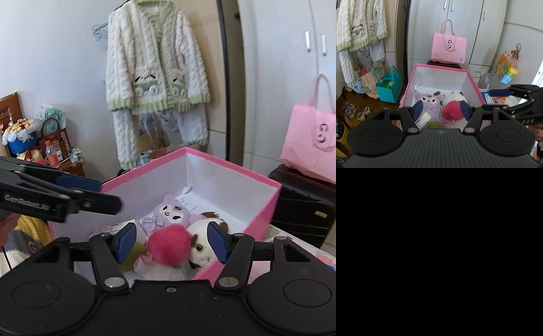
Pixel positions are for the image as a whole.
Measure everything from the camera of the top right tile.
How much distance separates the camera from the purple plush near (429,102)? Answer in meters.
0.296 m

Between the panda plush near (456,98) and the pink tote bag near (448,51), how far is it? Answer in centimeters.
64.6 cm

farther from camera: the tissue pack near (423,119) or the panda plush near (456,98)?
the panda plush

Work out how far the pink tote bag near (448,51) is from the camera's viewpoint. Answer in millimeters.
851 mm

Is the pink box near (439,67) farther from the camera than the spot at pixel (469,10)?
nope

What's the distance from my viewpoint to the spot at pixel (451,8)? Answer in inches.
28.5 in

